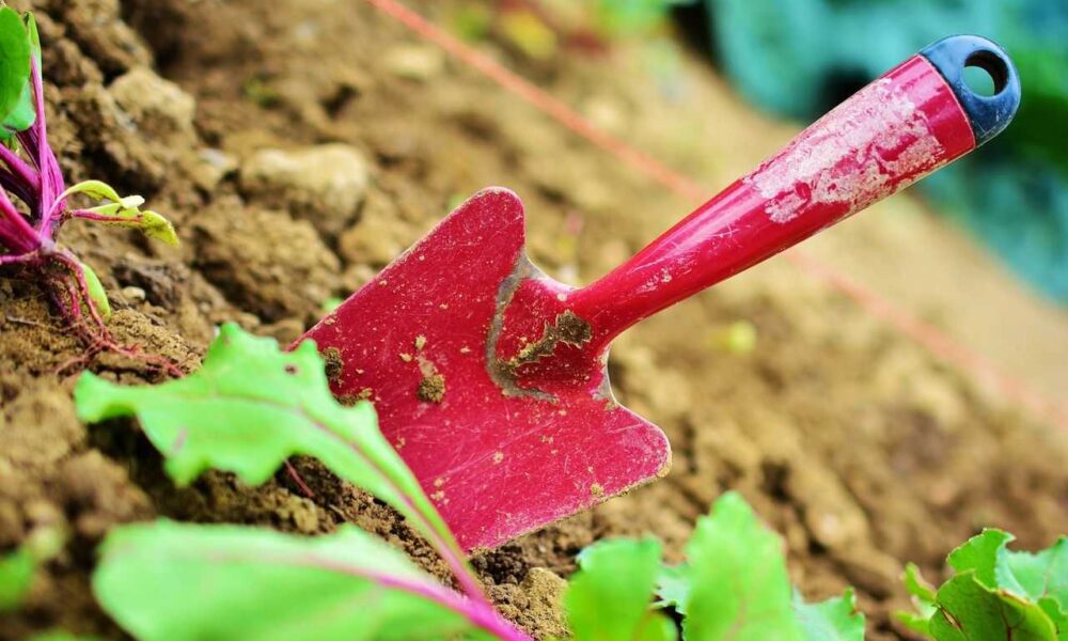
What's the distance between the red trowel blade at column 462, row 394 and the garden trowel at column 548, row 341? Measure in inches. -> approx 1.1 inches
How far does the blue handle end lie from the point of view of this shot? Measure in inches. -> It's about 13.5 inches away.
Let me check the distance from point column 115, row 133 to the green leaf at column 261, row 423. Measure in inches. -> Best guess: 6.6 inches.
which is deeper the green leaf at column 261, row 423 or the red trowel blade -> The red trowel blade is further.
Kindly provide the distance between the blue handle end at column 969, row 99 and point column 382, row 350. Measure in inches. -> Roughly 6.7 inches in a straight line.
